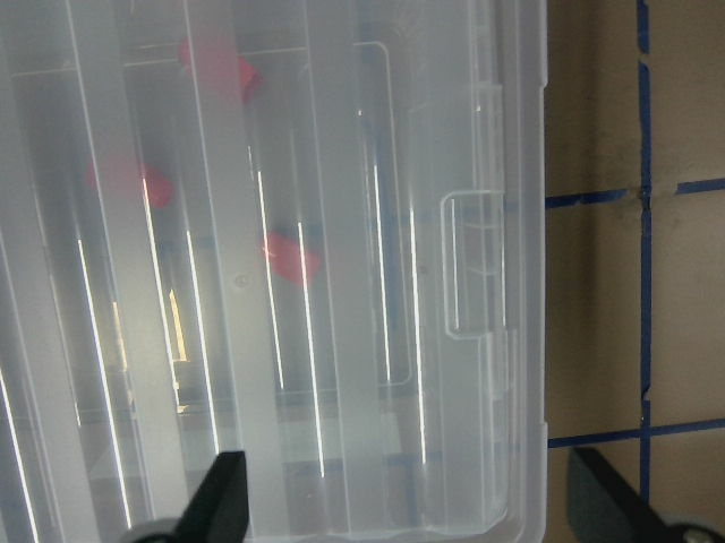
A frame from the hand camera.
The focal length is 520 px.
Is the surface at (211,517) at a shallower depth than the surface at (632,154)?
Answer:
Yes
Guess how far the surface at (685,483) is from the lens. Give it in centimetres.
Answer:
Maybe 53.5 centimetres.
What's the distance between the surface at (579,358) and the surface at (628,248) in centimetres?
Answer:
Somewhere around 11.3 centimetres.
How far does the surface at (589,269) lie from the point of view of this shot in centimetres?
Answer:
48.7 centimetres from the camera.
